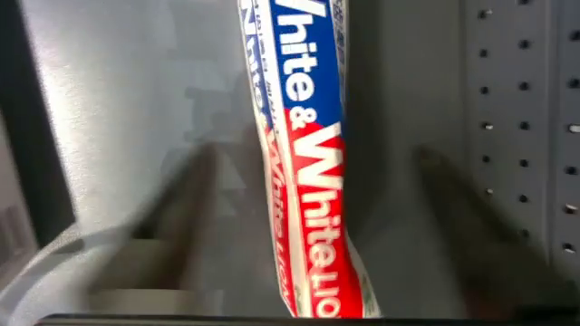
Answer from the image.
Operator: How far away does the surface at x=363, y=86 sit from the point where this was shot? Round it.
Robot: about 7 in
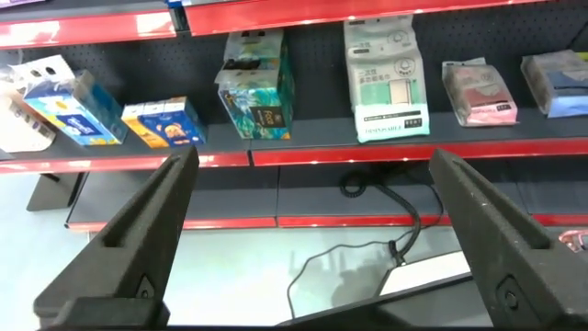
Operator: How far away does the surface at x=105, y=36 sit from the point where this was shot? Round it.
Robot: about 18 in
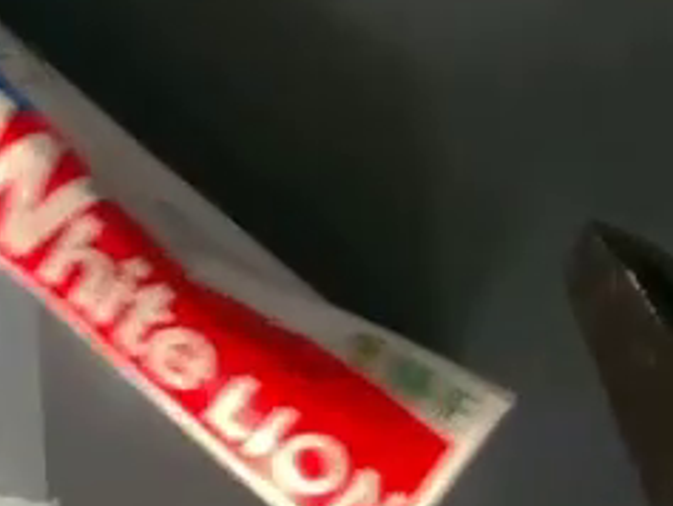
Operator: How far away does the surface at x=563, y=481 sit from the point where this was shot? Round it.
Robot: about 8 in
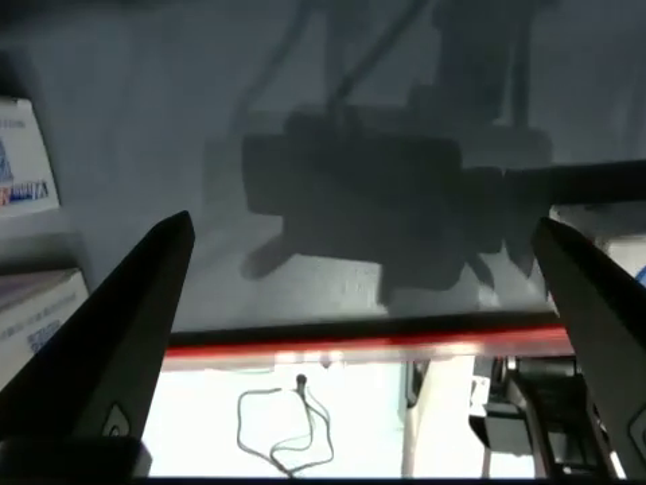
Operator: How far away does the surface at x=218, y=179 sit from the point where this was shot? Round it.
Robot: about 7 in
